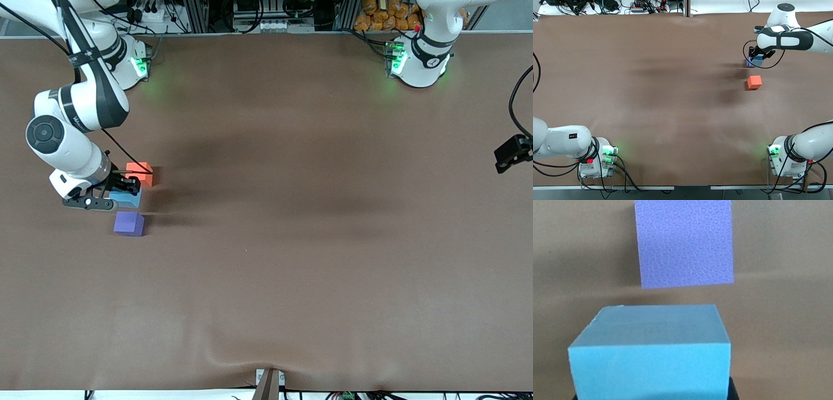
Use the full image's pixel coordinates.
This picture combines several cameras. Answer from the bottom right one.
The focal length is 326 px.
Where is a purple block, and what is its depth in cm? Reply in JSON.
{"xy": [686, 238], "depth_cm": 20.3}
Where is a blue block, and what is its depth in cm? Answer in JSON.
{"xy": [653, 388], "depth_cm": 12.3}
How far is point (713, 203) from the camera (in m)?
0.20
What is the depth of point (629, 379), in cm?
12.2
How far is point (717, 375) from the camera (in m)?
0.12
